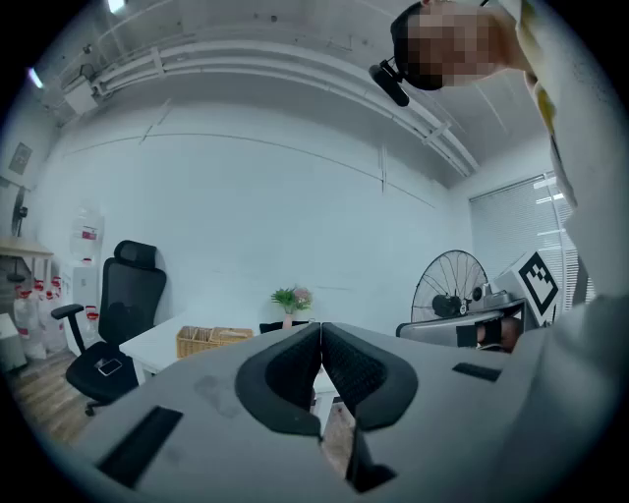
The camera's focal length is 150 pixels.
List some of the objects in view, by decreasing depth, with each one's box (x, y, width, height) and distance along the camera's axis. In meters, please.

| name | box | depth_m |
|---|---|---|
| potted plant | [271, 287, 41, 42] | 0.856 |
| black office chair | [259, 321, 50, 13] | 0.829 |
| wicker basket | [177, 326, 77, 33] | 0.395 |

